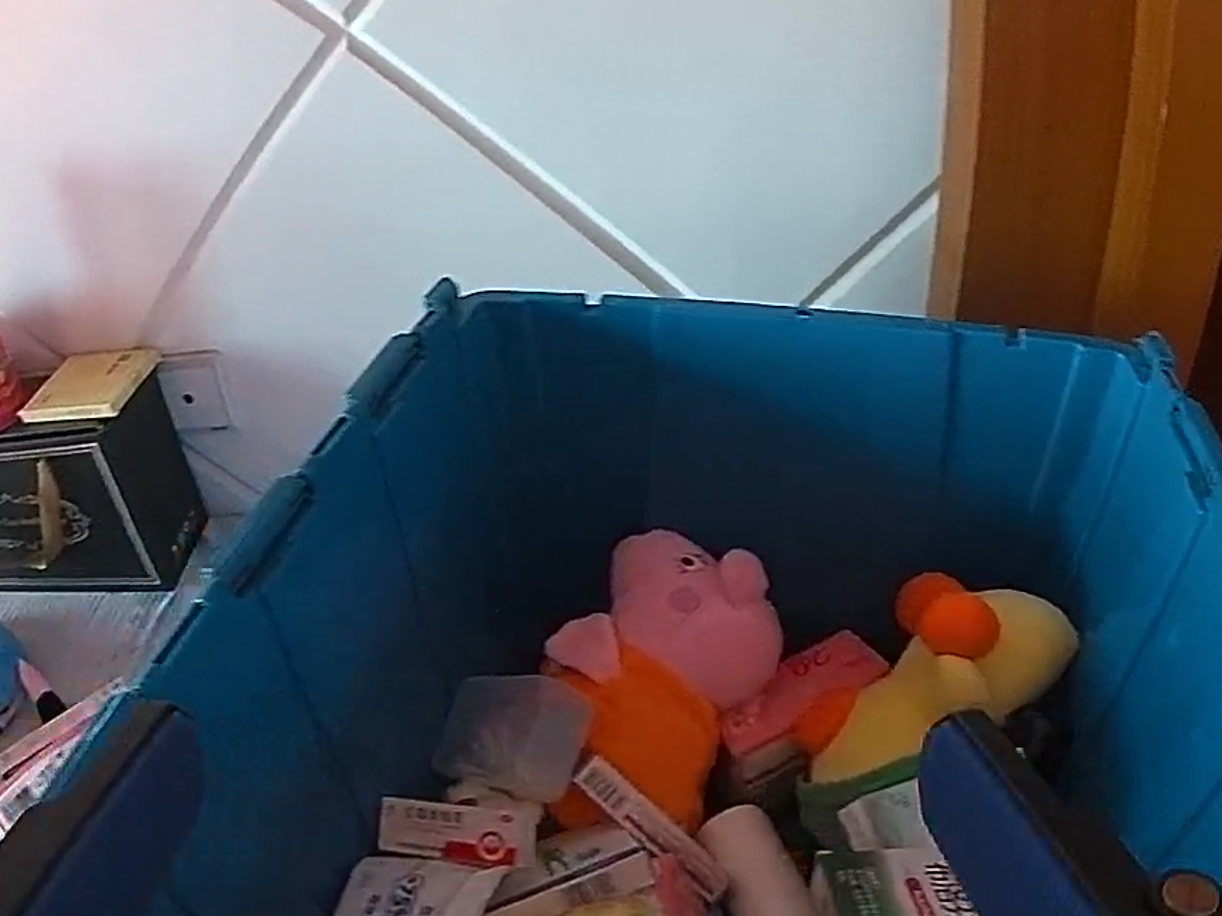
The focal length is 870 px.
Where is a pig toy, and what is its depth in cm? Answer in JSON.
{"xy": [683, 643], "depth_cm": 46.2}
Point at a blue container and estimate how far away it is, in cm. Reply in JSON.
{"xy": [481, 472], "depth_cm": 49.6}
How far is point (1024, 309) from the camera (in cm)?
55.0
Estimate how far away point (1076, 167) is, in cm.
48.5
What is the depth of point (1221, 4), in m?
0.364
